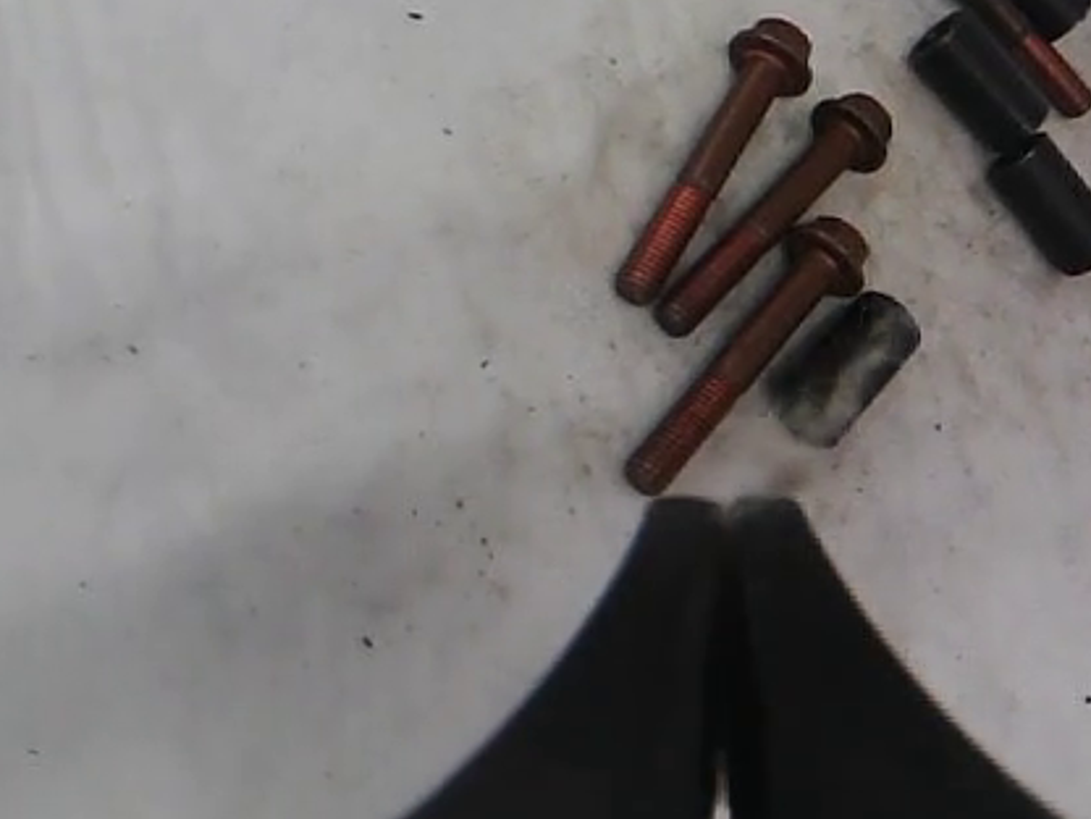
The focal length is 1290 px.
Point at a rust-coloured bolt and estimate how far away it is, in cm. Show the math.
Position in the image: (827, 248)
Opposite edges: (625, 467), (853, 232)
Apparent span = sqrt((853 - 625)^2 + (467 - 232)^2) = 327 px
Actual span ≈ 7.2 cm
Distance from the camera = focal length * actual span / apparent span = 1290 * 7.2 / 327 = 28.4 cm
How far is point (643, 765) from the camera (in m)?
0.074
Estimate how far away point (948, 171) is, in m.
0.323
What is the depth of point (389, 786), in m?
0.221
